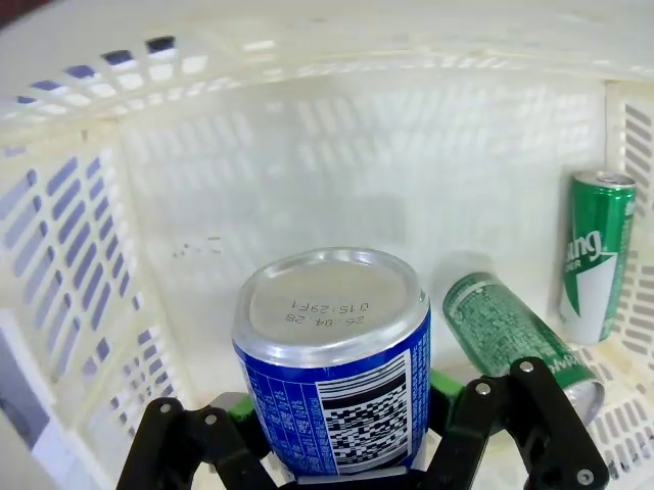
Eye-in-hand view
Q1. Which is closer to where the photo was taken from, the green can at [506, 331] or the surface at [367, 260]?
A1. the surface at [367, 260]

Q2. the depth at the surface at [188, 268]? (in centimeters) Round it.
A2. 24 cm

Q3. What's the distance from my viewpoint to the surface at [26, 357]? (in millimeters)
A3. 106 mm

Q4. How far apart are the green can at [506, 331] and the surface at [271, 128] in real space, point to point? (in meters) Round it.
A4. 0.18 m

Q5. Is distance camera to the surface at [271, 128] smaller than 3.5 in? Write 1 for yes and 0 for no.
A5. 0

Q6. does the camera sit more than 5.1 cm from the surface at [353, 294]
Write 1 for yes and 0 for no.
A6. 1

